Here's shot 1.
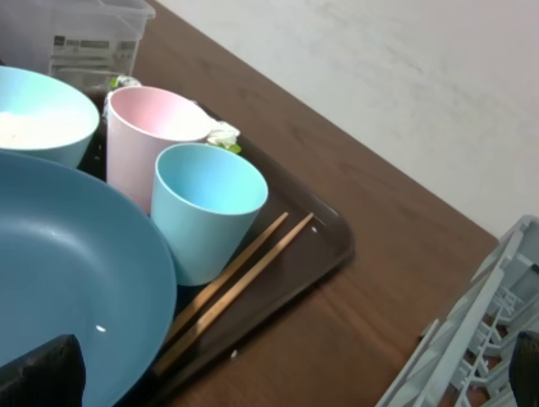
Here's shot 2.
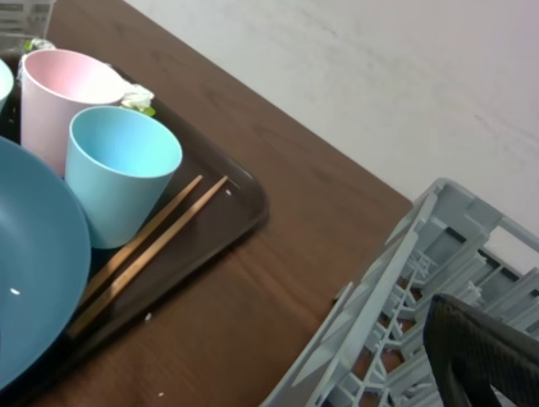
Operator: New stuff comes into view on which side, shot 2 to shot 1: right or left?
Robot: left
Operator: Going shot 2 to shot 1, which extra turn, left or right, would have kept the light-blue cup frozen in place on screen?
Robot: right
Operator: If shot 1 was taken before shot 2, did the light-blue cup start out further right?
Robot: yes
